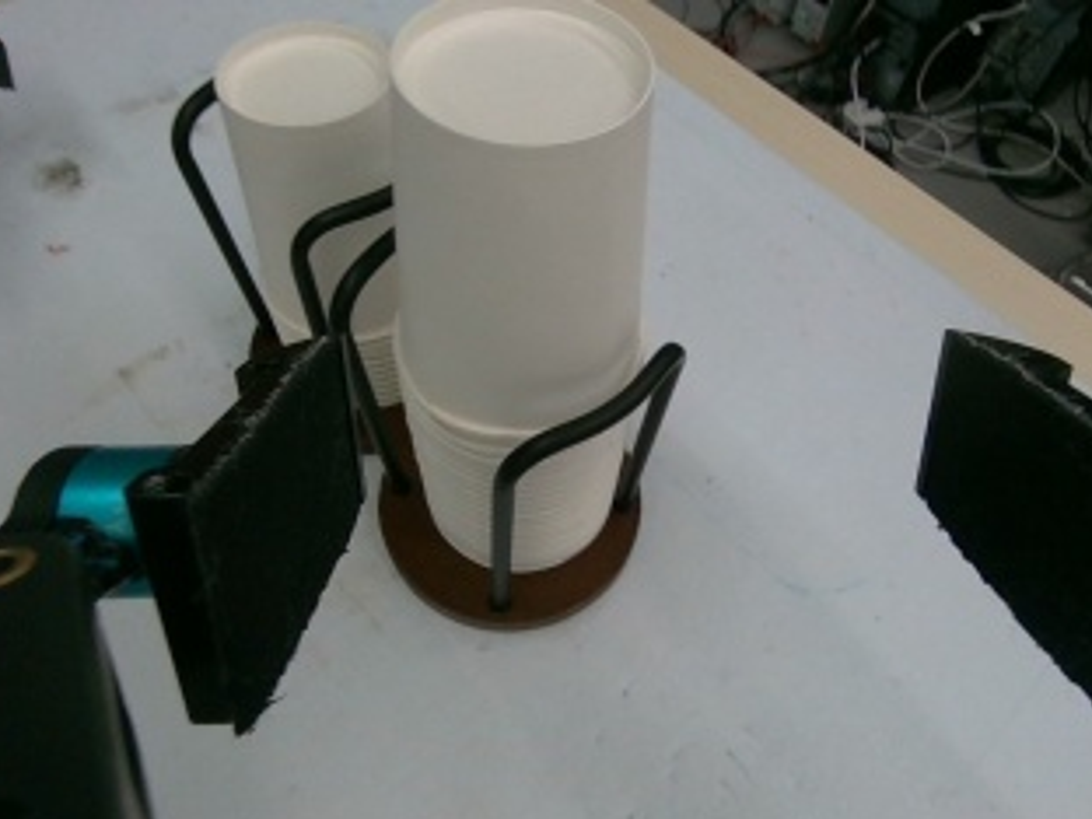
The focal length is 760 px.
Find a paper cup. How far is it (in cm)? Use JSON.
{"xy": [523, 75], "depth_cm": 16.3}
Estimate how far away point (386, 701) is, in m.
0.278
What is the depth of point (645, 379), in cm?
20.3
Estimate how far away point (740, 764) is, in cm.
27.5
